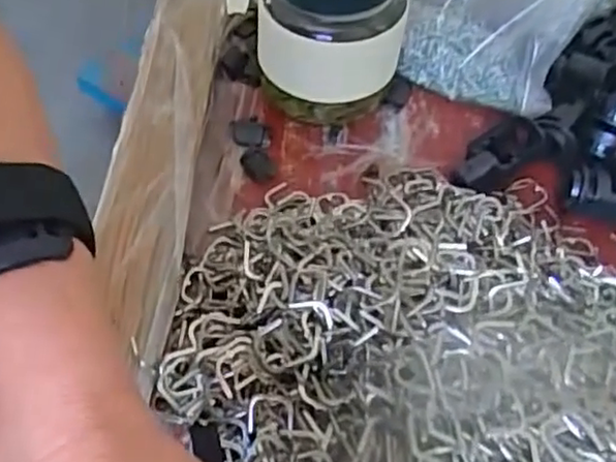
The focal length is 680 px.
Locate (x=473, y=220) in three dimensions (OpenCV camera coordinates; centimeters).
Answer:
(7.3, -0.5, 31.1)

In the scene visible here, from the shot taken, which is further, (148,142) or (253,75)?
(253,75)

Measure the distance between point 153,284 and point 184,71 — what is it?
139 millimetres

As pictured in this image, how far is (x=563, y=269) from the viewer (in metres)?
0.307

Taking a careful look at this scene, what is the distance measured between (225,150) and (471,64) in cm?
15.2

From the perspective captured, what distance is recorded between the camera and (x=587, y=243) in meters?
0.353

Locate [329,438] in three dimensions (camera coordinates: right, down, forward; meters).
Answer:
(0.007, 0.077, 0.263)

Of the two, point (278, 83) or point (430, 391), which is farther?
point (278, 83)

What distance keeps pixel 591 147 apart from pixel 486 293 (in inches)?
5.45

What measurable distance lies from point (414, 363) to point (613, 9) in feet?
0.934

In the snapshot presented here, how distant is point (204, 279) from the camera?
316 mm

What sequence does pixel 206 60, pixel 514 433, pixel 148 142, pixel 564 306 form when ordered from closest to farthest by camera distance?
1. pixel 514 433
2. pixel 564 306
3. pixel 148 142
4. pixel 206 60

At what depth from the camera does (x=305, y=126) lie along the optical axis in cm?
38.2

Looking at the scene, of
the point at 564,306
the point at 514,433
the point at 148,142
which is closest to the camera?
the point at 514,433

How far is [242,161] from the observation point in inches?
14.25

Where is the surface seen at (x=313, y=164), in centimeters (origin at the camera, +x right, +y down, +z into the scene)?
(0.3, -3.7, 37.0)

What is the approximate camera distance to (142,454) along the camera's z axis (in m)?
0.158

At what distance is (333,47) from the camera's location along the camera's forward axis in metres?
0.325

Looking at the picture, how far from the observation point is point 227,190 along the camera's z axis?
351mm

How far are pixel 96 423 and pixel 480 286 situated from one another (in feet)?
0.554

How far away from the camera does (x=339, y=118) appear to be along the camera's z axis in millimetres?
379

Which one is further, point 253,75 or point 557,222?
point 253,75

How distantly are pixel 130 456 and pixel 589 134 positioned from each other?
30.0 centimetres
